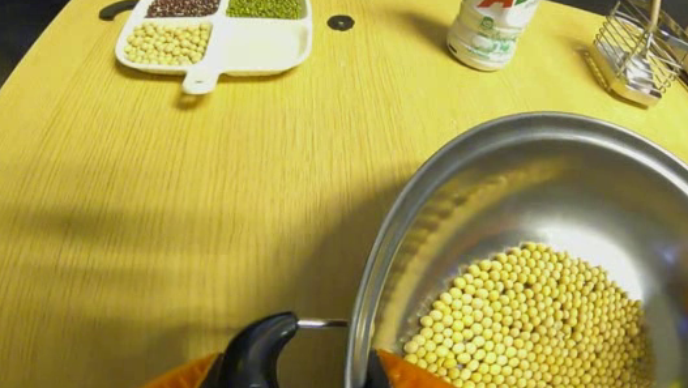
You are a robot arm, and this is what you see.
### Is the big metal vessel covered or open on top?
It is open, with no lid on it.

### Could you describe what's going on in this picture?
A shiny metal pan holding pale yellow beans sits on a light wood-grain table, with black and orange gripper parts at the bottom edge. Farther back are a white divided dish with different beans, a white container with red and green markings, and a metal wire object. One section of the divided dish has nothing in it.

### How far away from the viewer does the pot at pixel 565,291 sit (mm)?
231 millimeters

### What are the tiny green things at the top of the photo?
They look like small green beans, such as mung beans.

